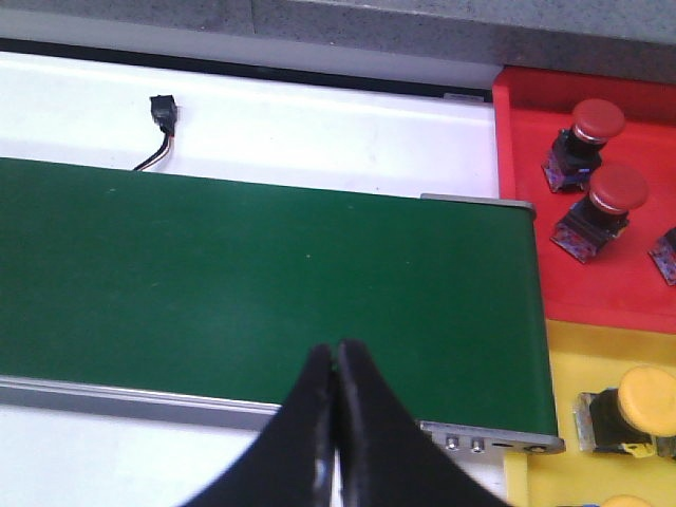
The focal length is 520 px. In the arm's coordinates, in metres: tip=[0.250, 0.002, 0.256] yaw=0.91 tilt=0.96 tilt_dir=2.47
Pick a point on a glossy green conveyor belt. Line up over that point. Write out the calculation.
Glossy green conveyor belt: pixel (161, 282)
Going straight down, the gripper lands at: (346, 503)
Offset right in the picture ~ -0.110 m
Offset up in the picture ~ 0.121 m
Picture right, in the arm's axes = (cos(yaw), sin(yaw)) = (cos(0.91), sin(0.91)) = (0.614, 0.790)
Picture up, in the arm's axes = (-sin(yaw), cos(yaw)) = (-0.790, 0.614)
Move = offset right * picture right + offset up * picture up = -0.110 * (0.614, 0.790) + 0.121 * (-0.790, 0.614) = (-0.163, -0.013) m
New position = tip + move = (0.250, 0.002) + (-0.163, -0.013) = (0.087, -0.011) m
Length of the move = sqrt((-0.163)**2 + (-0.013)**2) = 0.164 m
Lined up already (within 0.02 m)? 0.164 >= 0.02, so no
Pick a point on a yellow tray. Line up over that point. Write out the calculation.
Yellow tray: pixel (589, 356)
Going straight down, the gripper lands at: (346, 503)
Offset right in the picture ~ 0.174 m
Offset up in the picture ~ 0.100 m
Picture right, in the arm's axes = (cos(yaw), sin(yaw)) = (cos(0.91), sin(0.91)) = (0.614, 0.790)
Picture up, in the arm's axes = (-sin(yaw), cos(yaw)) = (-0.790, 0.614)
Move = offset right * picture right + offset up * picture up = 0.174 * (0.614, 0.790) + 0.100 * (-0.790, 0.614) = (0.028, 0.199) m
New position = tip + move = (0.250, 0.002) + (0.028, 0.199) = (0.278, 0.201) m
Length of the move = sqrt(0.028**2 + 0.199**2) = 0.201 m
Lined up already (within 0.02 m)? 0.201 >= 0.02, so no
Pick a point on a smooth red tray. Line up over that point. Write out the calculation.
Smooth red tray: pixel (618, 289)
Going straight down, the gripper lands at: (346, 503)
Offset right in the picture ~ 0.211 m
Offset up in the picture ~ 0.152 m
Picture right, in the arm's axes = (cos(yaw), sin(yaw)) = (cos(0.91), sin(0.91)) = (0.614, 0.790)
Picture up, in the arm's axes = (-sin(yaw), cos(yaw)) = (-0.790, 0.614)
Move = offset right * picture right + offset up * picture up = 0.211 * (0.614, 0.790) + 0.152 * (-0.790, 0.614) = (0.009, 0.260) m
New position = tip + move = (0.250, 0.002) + (0.009, 0.260) = (0.259, 0.262) m
Length of the move = sqrt(0.009**2 + 0.260**2) = 0.260 m
Lined up already (within 0.02 m)? 0.260 >= 0.02, so no
